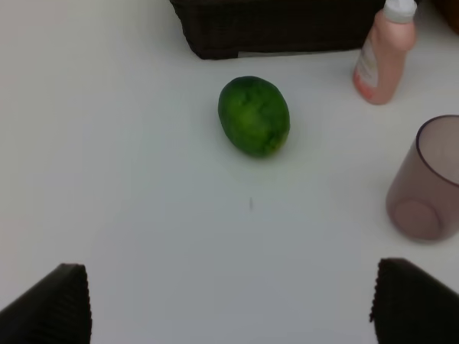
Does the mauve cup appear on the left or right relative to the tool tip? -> Right.
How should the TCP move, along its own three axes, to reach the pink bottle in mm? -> Right by 156 mm, up by 14 mm, forward by 331 mm.
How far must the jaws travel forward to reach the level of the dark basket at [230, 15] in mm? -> 391 mm.
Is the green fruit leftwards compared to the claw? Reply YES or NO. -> NO.
